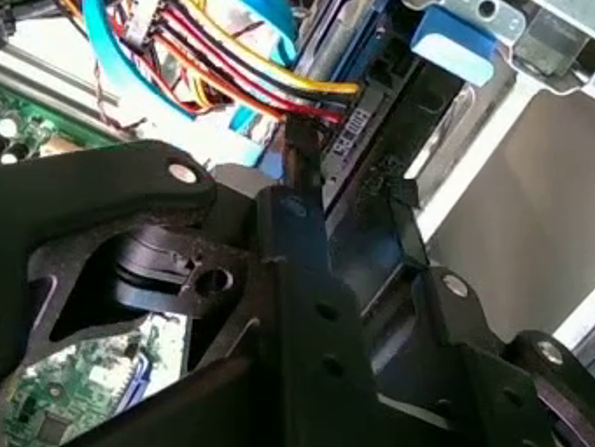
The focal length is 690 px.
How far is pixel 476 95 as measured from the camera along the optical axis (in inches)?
6.12

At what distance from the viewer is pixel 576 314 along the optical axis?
0.161 m

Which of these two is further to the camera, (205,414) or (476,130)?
(476,130)

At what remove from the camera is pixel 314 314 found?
0.295ft

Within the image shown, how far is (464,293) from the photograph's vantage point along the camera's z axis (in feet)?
0.412

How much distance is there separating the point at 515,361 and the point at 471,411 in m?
0.032

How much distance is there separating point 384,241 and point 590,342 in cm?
6.1

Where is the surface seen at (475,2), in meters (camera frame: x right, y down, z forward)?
(0.035, -0.043, 0.135)

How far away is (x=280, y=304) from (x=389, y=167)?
0.078 meters

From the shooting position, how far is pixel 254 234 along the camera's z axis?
0.114 metres

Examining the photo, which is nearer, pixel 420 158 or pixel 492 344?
pixel 492 344

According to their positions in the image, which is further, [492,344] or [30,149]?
[30,149]

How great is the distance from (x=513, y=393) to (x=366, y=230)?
5.9 cm

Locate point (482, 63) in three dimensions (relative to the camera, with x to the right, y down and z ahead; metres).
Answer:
(0.037, -0.032, 0.137)

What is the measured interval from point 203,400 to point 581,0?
99 mm

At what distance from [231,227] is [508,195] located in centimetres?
18.2

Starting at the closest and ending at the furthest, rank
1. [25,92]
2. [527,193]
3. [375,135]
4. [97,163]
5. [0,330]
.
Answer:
[0,330] → [97,163] → [375,135] → [527,193] → [25,92]

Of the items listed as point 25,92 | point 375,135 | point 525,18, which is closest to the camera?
point 525,18

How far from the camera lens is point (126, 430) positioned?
0.071 m

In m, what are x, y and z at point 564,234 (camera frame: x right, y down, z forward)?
(0.082, 0.003, 0.213)

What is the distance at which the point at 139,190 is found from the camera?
10.0 centimetres

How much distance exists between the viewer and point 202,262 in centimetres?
10.8

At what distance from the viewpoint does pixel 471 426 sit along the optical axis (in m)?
0.088
